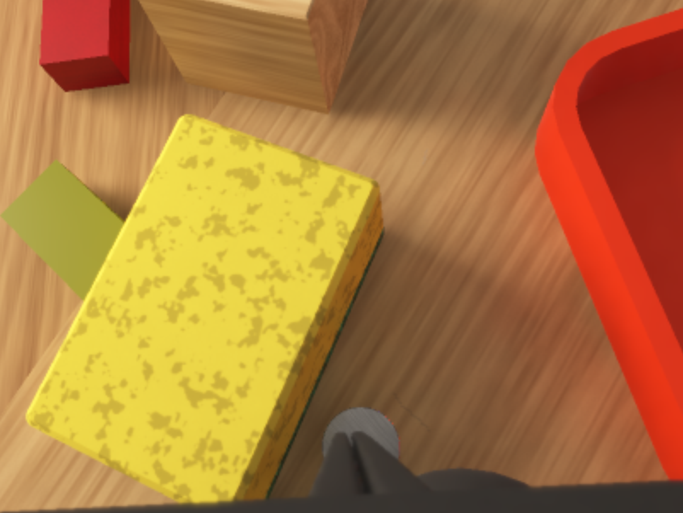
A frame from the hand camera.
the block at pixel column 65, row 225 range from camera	21 cm
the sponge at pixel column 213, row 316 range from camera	18 cm
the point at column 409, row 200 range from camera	23 cm
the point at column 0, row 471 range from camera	21 cm
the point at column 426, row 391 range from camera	21 cm
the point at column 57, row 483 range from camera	21 cm
